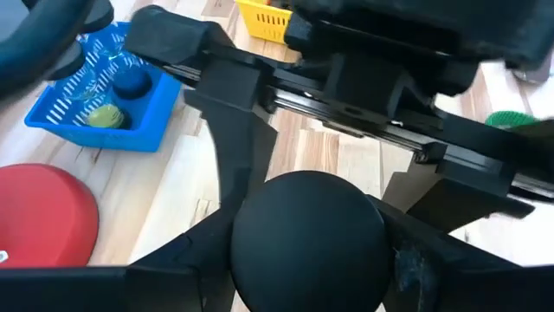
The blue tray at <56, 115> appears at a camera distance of 27.2 cm.
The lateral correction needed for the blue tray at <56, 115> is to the left.
